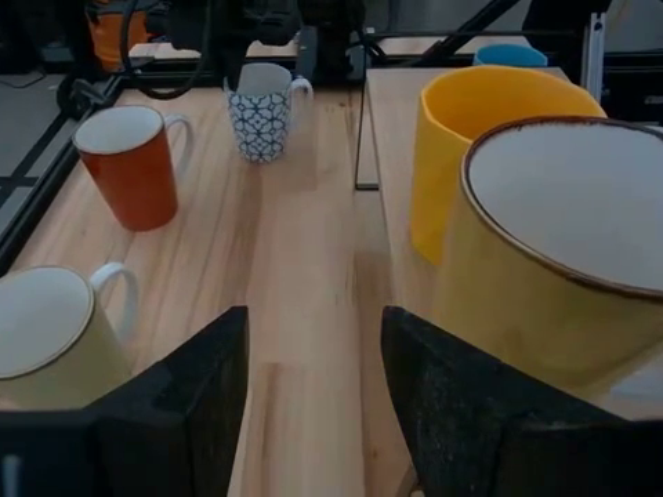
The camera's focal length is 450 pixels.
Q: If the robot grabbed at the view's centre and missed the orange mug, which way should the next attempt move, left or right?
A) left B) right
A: A
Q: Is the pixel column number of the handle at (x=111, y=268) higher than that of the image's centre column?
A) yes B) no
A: B
